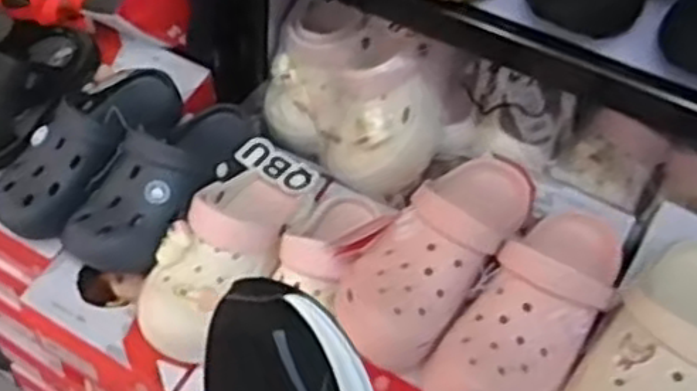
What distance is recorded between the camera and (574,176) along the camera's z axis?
1001 mm

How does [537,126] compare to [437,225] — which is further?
[537,126]

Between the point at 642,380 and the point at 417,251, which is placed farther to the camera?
the point at 417,251

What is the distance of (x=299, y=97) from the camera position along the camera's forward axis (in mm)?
1010

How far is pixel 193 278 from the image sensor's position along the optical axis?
2.726ft

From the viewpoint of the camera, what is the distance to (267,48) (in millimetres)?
1020

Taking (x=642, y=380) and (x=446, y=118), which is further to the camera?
(x=446, y=118)

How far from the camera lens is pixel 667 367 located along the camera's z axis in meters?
0.690

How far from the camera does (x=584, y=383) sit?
713 mm

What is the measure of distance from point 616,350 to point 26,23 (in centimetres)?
84.6

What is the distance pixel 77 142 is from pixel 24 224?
10.5 centimetres

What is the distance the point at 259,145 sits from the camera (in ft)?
3.112

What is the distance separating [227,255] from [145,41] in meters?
0.378

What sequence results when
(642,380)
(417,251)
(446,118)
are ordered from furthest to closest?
(446,118), (417,251), (642,380)

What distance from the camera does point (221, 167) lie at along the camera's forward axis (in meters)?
0.923

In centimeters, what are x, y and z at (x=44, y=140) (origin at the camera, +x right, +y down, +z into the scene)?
(-32.9, -5.9, 88.9)

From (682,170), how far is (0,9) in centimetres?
85.0

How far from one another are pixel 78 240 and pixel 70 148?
10.2 centimetres

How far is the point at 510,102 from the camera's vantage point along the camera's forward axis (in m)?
1.024

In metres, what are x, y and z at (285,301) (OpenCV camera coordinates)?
(-0.033, 0.054, 0.439)

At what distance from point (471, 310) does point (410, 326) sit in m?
0.053

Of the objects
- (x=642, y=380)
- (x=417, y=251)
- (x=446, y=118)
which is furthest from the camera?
(x=446, y=118)

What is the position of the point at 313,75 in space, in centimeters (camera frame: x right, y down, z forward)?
(-4.3, -13.9, 100.2)
